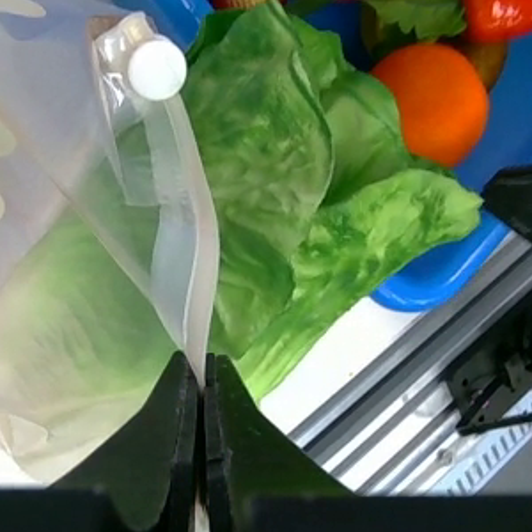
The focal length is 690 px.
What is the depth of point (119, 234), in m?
0.179
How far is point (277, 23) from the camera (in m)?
0.188
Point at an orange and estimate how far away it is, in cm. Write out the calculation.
Position in the image: (438, 91)
Edges: (413, 47), (464, 156)
Apparent size = sqrt((464 - 413)^2 + (156 - 47)^2) = 120 px
Actual size ≈ 6.8 cm
Depth = focal length * actual size / apparent size = 690 * 6.8 / 120 = 39.1 cm
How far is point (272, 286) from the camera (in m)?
0.173
